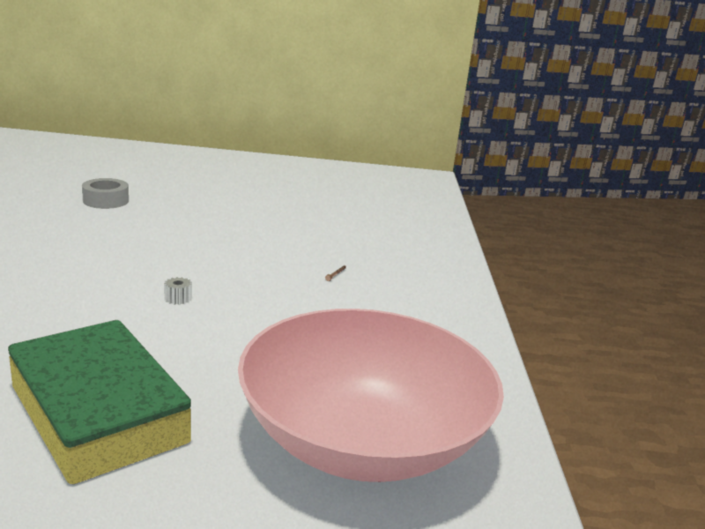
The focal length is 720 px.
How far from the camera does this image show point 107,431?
397 millimetres

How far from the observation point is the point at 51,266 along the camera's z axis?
641 millimetres

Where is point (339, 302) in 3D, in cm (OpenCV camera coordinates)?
(-1.1, 3.4, 63.0)

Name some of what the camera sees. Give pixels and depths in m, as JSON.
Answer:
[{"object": "bowl", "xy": [369, 392], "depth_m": 0.499}, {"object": "sponge", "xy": [99, 398], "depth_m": 0.420}, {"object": "gear", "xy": [178, 290], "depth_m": 0.593}]

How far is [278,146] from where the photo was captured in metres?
1.117

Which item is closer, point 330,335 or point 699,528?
point 330,335

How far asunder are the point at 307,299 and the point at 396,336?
140mm

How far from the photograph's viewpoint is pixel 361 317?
513 mm

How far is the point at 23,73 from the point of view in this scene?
1080mm

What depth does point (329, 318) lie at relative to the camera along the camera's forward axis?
50.7 centimetres

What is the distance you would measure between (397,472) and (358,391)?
0.397ft

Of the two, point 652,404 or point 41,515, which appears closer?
point 41,515

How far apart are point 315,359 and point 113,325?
5.58 inches

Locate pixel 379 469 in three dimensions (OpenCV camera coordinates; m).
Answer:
(0.014, 0.108, 0.377)

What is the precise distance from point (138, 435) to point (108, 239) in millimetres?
341

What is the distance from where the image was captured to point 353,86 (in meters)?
1.077

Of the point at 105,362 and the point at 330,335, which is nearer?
the point at 105,362

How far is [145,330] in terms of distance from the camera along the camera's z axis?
0.557 meters
